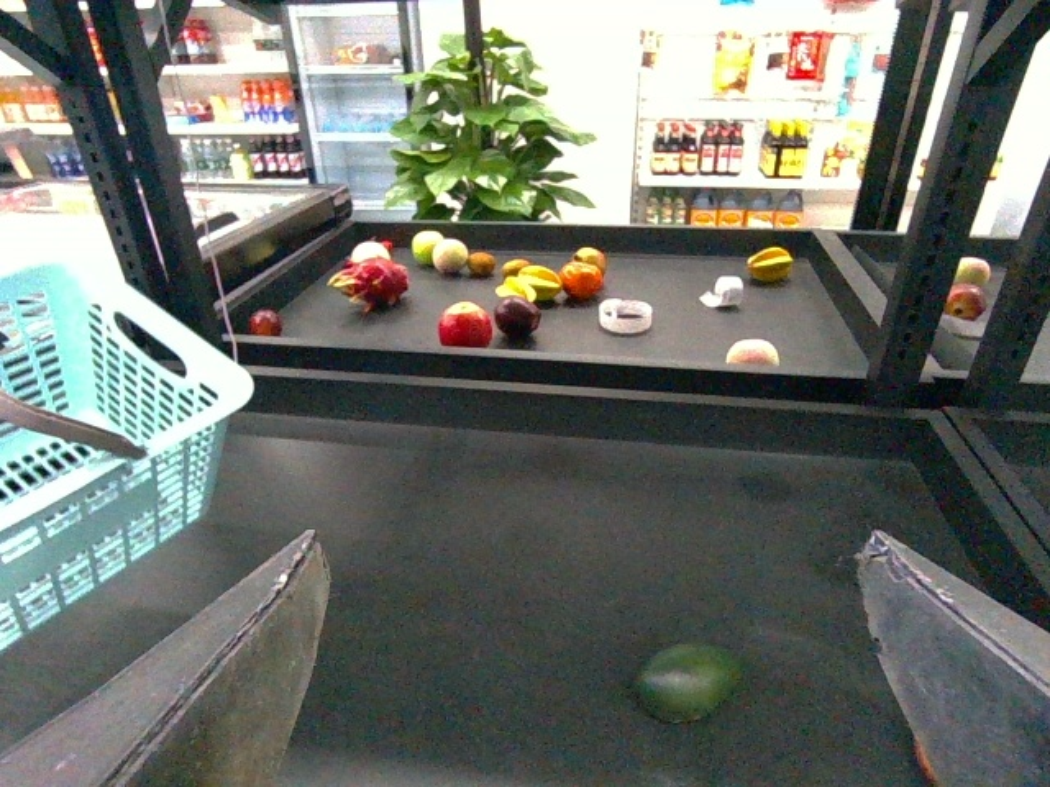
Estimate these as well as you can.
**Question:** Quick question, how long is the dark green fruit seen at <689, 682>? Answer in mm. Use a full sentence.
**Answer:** Measured along its longest side, the dark green fruit seen at <689, 682> is about 86 mm.

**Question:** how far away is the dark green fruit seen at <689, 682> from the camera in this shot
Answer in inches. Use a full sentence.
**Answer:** The distance between the lens and the dark green fruit seen at <689, 682> is 20.9 in.

